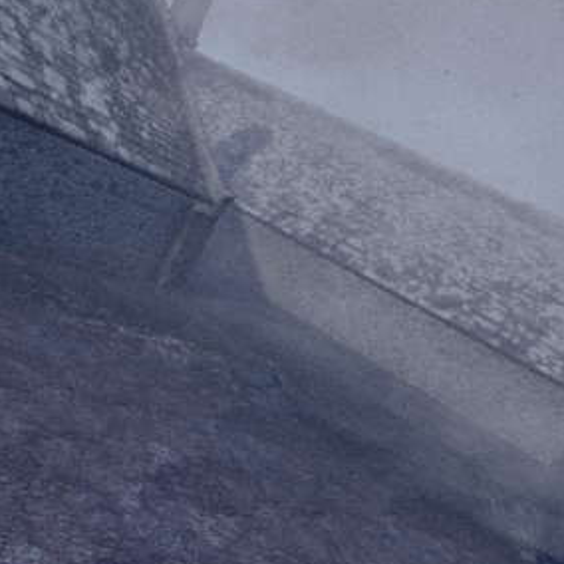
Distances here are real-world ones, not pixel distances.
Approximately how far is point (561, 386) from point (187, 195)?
1486 cm

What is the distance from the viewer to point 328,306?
89.2 ft

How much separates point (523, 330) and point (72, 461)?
21.3 metres

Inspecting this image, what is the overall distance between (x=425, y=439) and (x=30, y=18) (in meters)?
13.6

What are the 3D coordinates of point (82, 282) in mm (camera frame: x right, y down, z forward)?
(-4640, 127, 15052)

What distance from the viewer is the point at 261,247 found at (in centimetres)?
2888

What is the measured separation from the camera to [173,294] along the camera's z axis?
747 inches

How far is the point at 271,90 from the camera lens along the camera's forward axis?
36904 millimetres

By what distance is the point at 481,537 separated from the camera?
36.9ft

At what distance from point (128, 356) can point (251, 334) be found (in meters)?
7.71

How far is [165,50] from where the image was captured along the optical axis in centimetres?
2040

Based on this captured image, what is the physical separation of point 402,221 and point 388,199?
163cm

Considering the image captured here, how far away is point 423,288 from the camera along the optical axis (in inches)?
1030

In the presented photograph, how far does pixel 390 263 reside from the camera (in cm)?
2719

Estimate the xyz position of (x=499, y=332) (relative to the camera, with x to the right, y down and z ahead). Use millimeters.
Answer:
(8403, 2090, 24590)

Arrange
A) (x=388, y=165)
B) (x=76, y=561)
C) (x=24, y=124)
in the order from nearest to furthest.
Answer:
(x=76, y=561)
(x=24, y=124)
(x=388, y=165)

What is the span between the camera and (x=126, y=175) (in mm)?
16480

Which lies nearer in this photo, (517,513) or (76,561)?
(76,561)

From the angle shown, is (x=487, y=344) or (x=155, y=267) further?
(x=487, y=344)

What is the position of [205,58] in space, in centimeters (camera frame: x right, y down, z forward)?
(-430, -1210, 3890)

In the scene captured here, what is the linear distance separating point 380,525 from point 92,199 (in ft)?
34.4

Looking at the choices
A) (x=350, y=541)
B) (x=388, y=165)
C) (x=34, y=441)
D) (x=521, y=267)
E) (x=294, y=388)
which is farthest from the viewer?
(x=388, y=165)

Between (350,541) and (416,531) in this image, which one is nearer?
(350,541)
